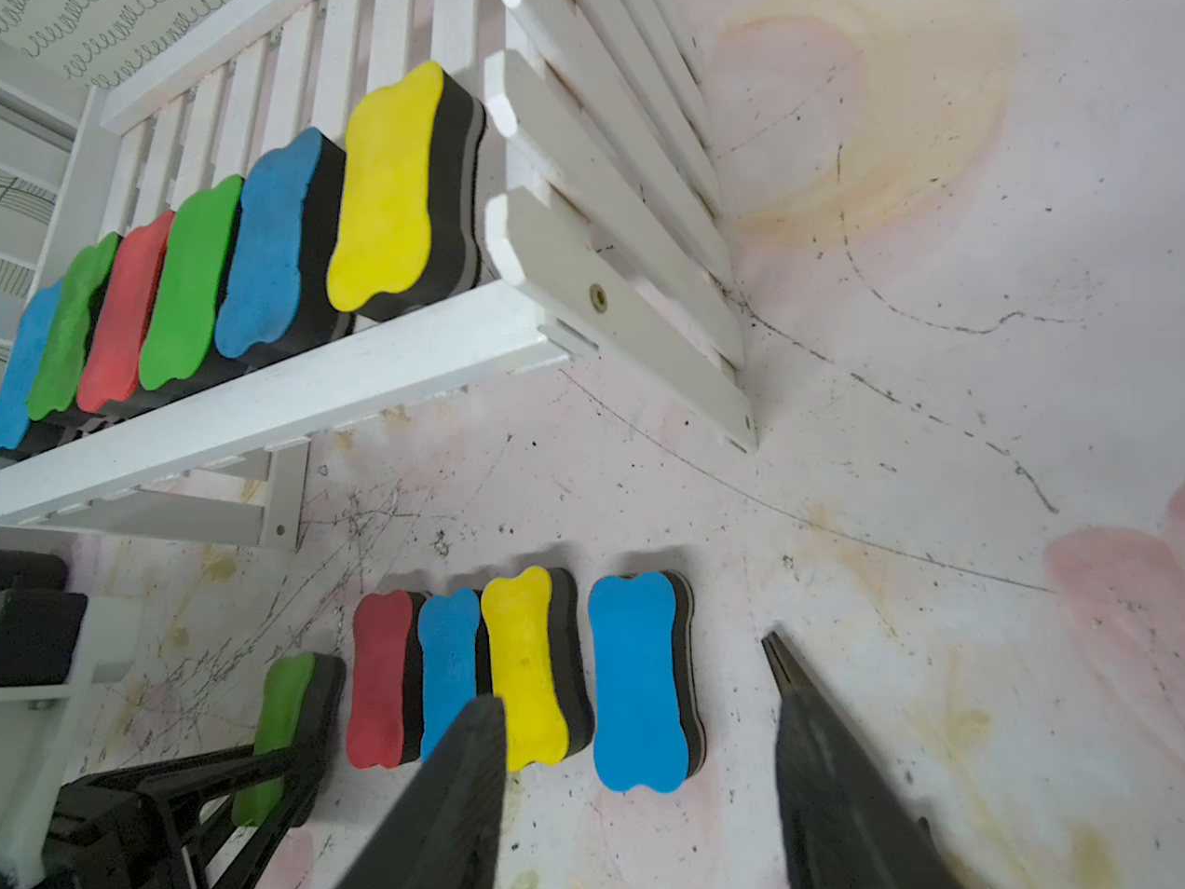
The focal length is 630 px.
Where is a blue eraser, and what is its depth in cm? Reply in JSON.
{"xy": [639, 609], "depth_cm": 24.5}
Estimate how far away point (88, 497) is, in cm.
23.0
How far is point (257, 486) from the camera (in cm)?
40.7
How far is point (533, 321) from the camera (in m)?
0.149
